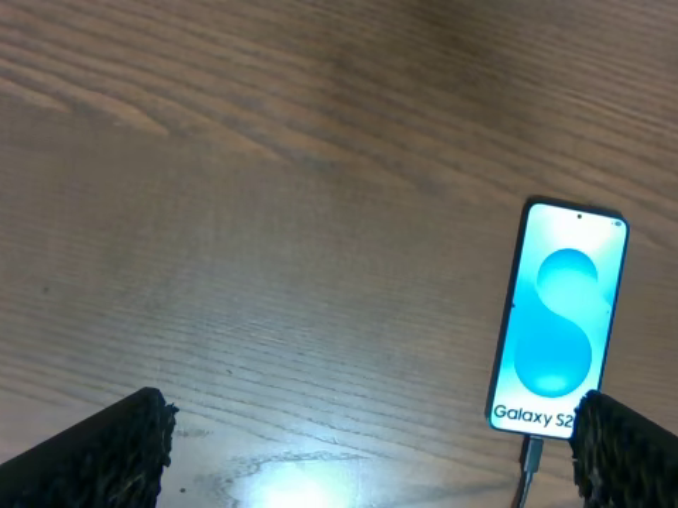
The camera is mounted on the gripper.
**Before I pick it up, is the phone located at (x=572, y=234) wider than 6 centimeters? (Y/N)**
Y

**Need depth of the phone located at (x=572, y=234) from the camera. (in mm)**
308

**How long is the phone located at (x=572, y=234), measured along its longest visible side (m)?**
0.159

